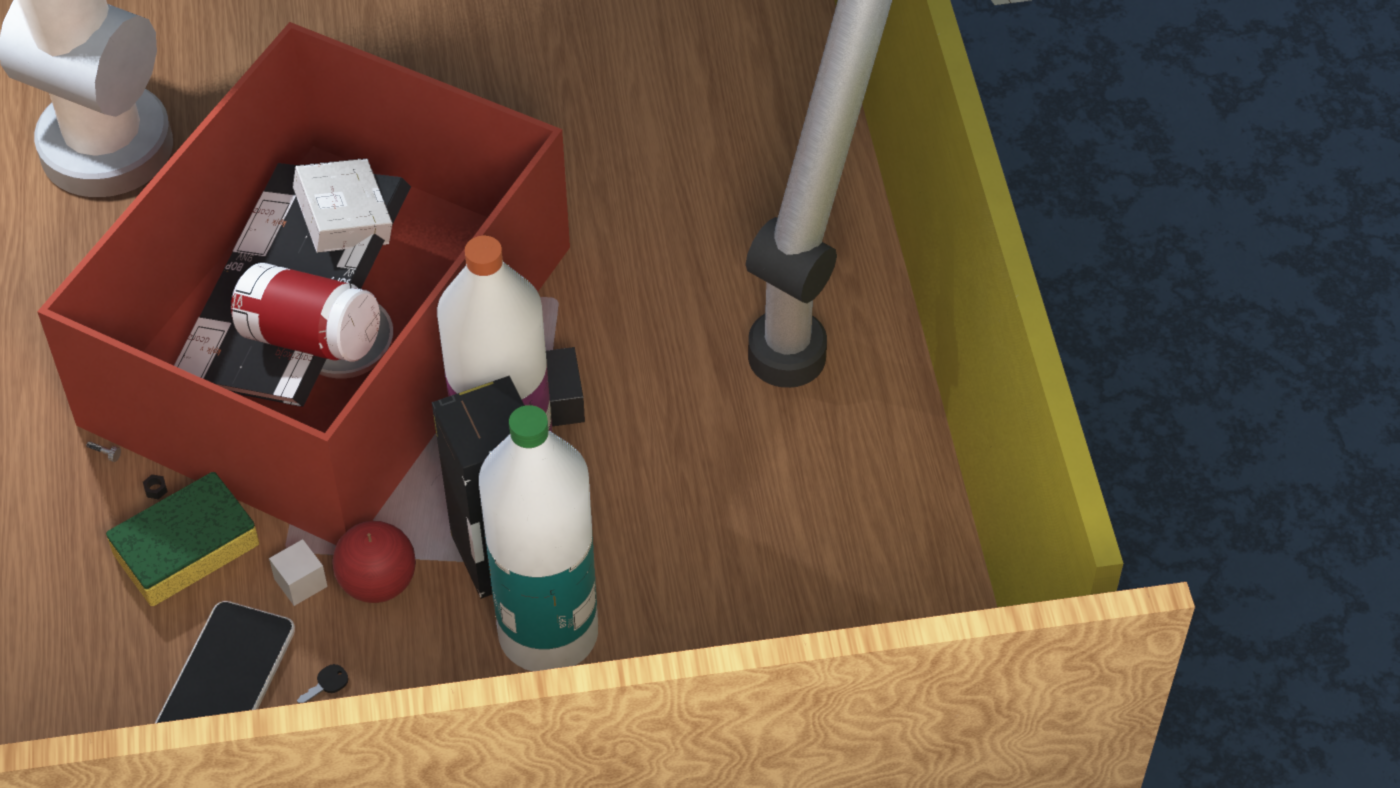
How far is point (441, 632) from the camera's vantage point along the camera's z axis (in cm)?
219.4

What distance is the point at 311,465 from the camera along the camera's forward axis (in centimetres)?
215.4

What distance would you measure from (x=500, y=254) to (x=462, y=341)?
0.088 meters

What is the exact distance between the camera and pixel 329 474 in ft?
7.053

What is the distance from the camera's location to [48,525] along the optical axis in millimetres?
2261

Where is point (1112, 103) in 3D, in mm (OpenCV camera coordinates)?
(620, -436, 3767)

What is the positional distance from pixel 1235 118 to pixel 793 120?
139.2cm

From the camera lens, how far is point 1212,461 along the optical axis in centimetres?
337.6

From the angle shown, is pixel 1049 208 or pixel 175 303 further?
pixel 1049 208

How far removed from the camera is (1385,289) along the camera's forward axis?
3.553 m

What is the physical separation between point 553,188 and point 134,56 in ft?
1.409

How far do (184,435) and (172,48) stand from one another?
56.2 cm

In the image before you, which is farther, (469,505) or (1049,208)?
(1049,208)

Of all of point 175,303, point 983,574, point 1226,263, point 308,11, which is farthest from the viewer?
point 1226,263

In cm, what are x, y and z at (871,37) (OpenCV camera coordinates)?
(14.4, -29.9, 210.1)

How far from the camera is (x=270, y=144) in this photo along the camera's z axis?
2.447m

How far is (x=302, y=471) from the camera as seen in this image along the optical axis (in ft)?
7.121
